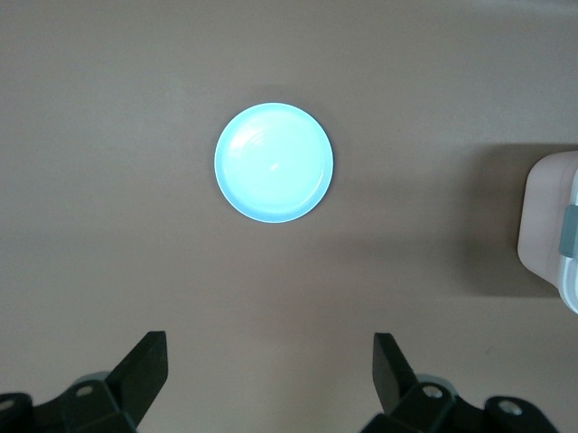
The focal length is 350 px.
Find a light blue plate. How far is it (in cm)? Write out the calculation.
Position in the image: (274, 155)
Edge pixels: (274, 103), (274, 222)
Size in the image = 222 - 103 = 119 px
Real size ≈ 18.5 cm
Depth = focal length × real size / size in the image = 350 × 18.5 / 119 = 54.4 cm
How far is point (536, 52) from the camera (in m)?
0.527
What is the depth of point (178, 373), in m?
0.635
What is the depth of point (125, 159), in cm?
56.7
